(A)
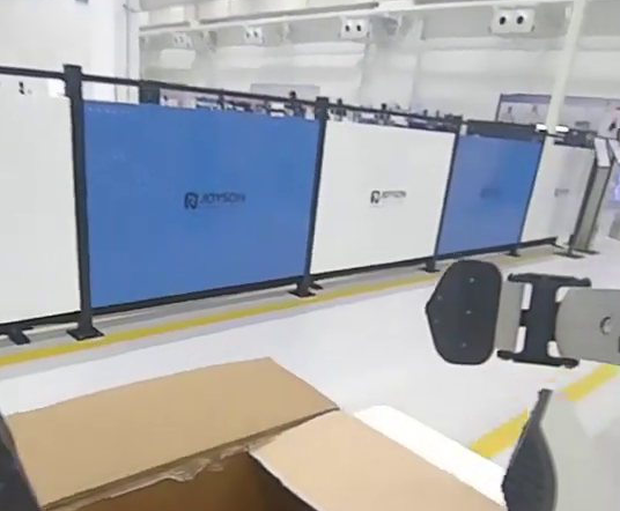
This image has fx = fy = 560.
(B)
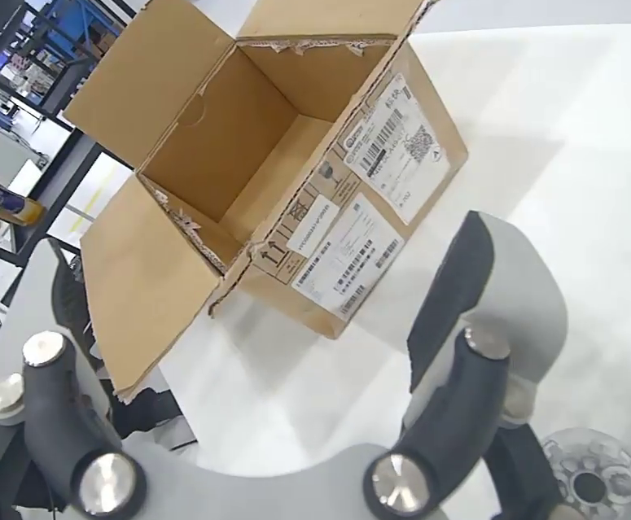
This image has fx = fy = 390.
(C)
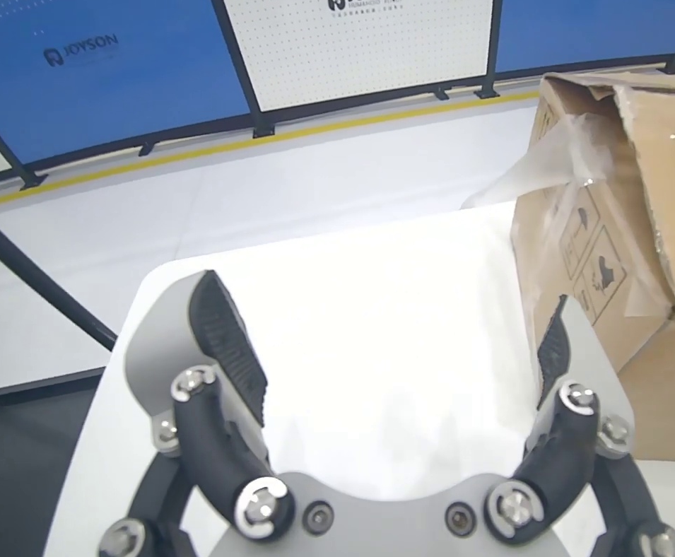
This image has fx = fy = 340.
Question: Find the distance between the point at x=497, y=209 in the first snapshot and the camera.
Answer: approximately 17.1 feet

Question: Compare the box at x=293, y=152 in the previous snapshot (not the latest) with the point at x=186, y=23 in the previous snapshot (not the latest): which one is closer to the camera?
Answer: the point at x=186, y=23 in the previous snapshot (not the latest)

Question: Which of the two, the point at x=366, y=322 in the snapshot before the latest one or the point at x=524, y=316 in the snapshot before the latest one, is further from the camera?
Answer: the point at x=366, y=322 in the snapshot before the latest one

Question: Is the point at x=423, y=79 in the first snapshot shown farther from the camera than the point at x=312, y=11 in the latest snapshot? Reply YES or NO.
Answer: YES

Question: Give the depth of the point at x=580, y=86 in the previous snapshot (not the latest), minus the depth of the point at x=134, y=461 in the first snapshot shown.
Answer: -0.2 feet

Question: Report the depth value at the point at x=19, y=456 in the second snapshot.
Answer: approximately 0.3 feet

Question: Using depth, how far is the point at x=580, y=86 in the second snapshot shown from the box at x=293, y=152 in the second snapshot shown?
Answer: approximately 1.2 feet

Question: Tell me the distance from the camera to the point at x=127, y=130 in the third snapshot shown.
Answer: approximately 7.0 feet

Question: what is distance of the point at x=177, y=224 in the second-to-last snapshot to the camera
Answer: approximately 1.2 feet

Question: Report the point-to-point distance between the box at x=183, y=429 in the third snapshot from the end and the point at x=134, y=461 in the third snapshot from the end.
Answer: approximately 0.2 feet

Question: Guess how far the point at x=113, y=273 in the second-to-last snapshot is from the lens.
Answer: approximately 1.3 feet

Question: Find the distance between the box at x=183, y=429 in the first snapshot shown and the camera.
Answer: approximately 1.5 feet

